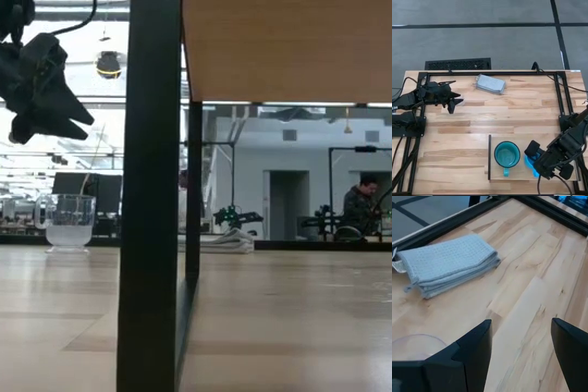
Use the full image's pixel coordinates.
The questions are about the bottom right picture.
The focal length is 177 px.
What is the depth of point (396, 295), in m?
0.284
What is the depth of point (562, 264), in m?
0.469
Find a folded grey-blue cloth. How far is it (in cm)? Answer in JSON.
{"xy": [445, 262], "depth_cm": 33.2}
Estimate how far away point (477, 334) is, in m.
0.083
